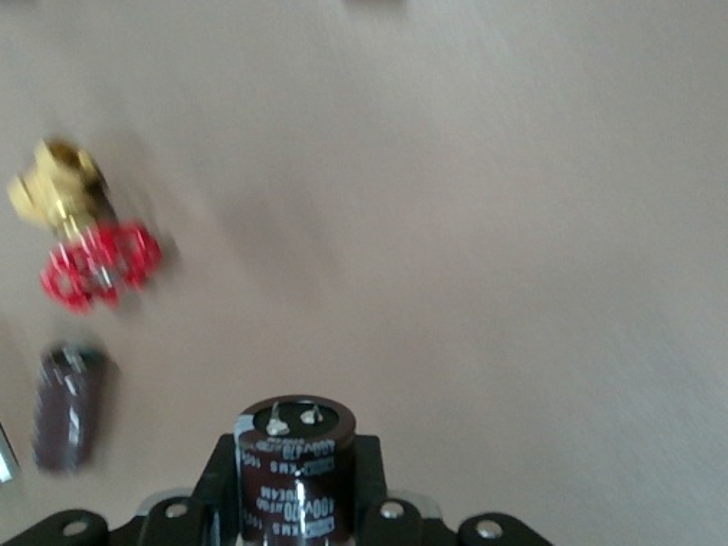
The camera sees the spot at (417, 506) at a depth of 12.3 cm.
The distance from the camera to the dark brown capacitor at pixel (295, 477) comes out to 12.3 cm.
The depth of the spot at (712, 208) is 21.3 cm.
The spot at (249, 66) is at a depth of 23.6 cm.
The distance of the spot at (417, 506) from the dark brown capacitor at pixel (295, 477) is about 2.8 cm.
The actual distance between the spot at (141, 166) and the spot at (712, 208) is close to 23.9 cm.
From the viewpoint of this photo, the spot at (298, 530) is 12.6 cm away.
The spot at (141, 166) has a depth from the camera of 25.7 cm.
